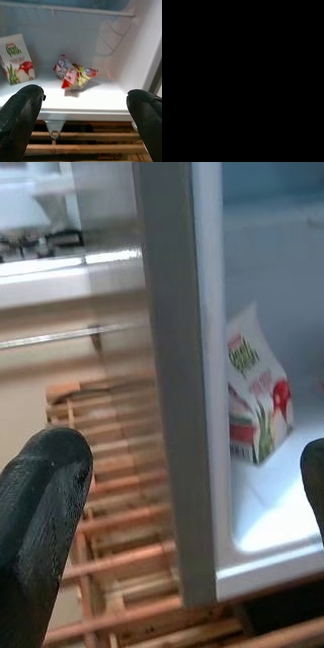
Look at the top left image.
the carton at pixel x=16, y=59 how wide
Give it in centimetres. 7 centimetres
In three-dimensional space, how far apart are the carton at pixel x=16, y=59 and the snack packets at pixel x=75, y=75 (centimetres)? 15 centimetres
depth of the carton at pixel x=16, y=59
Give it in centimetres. 34 centimetres
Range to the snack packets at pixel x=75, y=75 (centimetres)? 32 centimetres
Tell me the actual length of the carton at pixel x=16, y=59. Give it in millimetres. 118 millimetres
